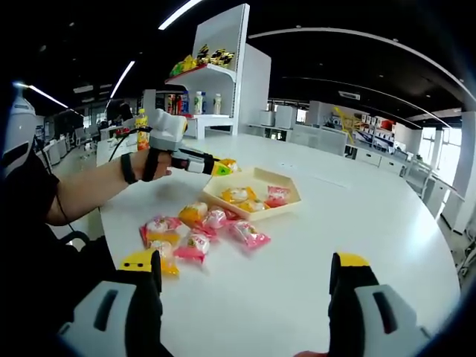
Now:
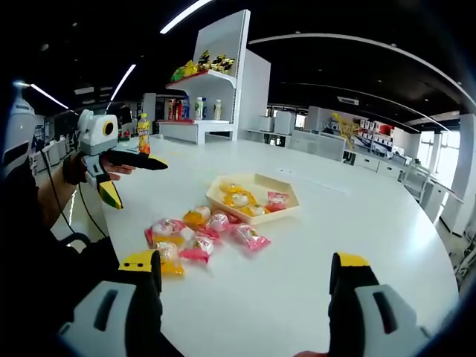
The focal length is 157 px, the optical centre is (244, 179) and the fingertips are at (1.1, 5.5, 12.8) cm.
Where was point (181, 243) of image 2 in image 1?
[175, 241]
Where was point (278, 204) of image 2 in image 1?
[279, 199]
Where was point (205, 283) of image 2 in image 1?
[202, 282]
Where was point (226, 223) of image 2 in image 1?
[224, 220]
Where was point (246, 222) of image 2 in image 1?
[244, 219]
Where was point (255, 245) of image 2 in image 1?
[254, 243]
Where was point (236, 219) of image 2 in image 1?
[235, 216]
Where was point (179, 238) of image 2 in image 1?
[174, 236]
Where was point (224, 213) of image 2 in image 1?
[222, 209]
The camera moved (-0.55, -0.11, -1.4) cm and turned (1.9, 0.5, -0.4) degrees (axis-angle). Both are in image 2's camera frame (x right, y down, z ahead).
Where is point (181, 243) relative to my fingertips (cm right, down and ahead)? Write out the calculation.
In image 1: (175, 241)
Lens distortion: too large to triangulate
Depth ≈ 21.0 cm
Right of the camera ≈ -9.7 cm
Down from the camera ≈ 9.8 cm
Offset = (right, down, depth) − fingertips = (-9.7, 9.8, 21.0) − (1.1, 5.5, 12.8) = (-10.8, 4.3, 8.2) cm
Would closing now pinch that exact spot? no
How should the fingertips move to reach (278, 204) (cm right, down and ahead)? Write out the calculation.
In image 1: (279, 199)
Lens distortion: small
Corrected for the turn = (279, 199) rotated by (-1.9, -0.5, 0.4) degrees = (278, 205)
Parallax in y = 205 − 204 = 1 px, too small to triangulate
Depth ≈ 31.8 cm
Right of the camera ≈ 7.0 cm
Down from the camera ≈ 5.2 cm
Offset = (right, down, depth) − fingertips = (7.0, 5.2, 31.8) − (1.1, 5.5, 12.8) = (5.9, -0.3, 19.0) cm
Would closing now pinch that exact spot? no
